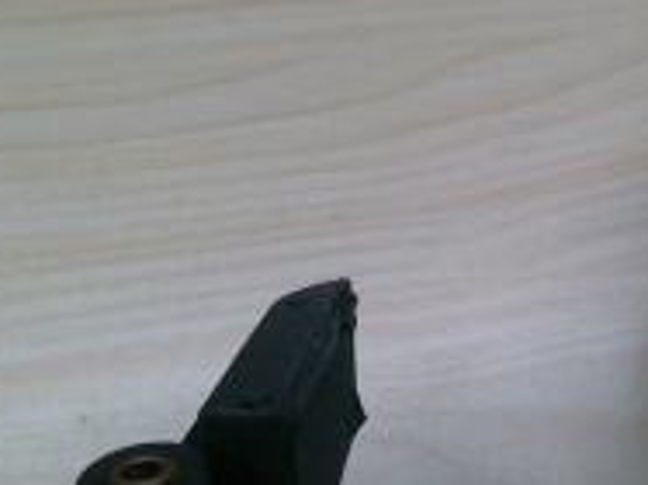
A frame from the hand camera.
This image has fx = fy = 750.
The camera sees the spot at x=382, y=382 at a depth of 6 in.
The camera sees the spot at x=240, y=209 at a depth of 8 in.
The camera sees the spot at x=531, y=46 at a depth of 9 in.
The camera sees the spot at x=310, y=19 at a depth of 9 in.
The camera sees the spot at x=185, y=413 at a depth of 6 in.
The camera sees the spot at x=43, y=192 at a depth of 8 in.
